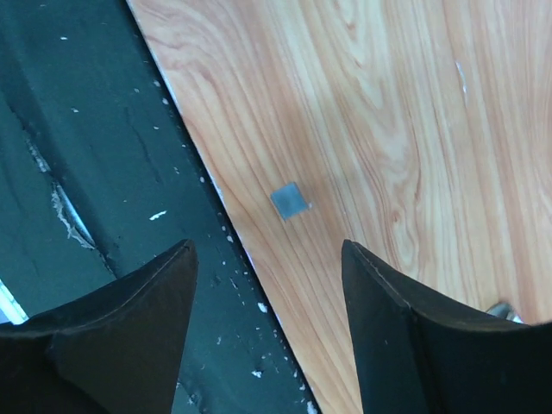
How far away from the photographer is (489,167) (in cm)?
17.1

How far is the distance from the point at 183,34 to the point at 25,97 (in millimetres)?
73

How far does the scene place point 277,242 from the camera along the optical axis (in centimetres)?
18.3

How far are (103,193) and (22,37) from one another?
0.233 feet

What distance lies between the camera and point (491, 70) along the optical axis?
6.18 inches

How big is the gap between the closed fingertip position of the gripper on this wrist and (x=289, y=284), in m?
0.050

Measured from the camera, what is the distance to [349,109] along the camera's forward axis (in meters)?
0.162

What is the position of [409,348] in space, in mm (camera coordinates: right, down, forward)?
(26, 28, 73)

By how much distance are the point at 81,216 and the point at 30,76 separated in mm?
64

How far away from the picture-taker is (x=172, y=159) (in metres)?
0.167

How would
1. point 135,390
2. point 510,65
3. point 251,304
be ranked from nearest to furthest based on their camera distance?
point 135,390 → point 510,65 → point 251,304

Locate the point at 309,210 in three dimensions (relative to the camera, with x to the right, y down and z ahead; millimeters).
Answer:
(16, 2, 178)

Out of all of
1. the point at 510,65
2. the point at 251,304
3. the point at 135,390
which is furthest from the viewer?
the point at 251,304

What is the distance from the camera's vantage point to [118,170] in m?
0.167

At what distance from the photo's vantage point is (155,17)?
14.9 centimetres

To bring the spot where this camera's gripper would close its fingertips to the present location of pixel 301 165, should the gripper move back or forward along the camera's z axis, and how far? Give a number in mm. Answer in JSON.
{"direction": "forward", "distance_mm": 21}

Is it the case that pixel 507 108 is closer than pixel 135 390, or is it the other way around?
pixel 135 390

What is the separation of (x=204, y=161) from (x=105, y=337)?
111mm

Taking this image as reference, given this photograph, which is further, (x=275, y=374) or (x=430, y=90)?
(x=275, y=374)

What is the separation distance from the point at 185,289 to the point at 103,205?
0.074m

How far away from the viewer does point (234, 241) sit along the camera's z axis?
0.600 ft

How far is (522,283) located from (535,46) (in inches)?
4.51

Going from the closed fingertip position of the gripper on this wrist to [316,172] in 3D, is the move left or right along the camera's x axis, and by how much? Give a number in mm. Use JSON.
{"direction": "right", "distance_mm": 27}

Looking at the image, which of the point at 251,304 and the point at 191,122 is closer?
the point at 191,122

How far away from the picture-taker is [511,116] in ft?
0.536

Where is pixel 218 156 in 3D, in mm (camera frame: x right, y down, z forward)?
(-26, -23, 168)

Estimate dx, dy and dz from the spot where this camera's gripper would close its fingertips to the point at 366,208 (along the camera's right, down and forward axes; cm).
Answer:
(5.2, -1.7, 2.8)
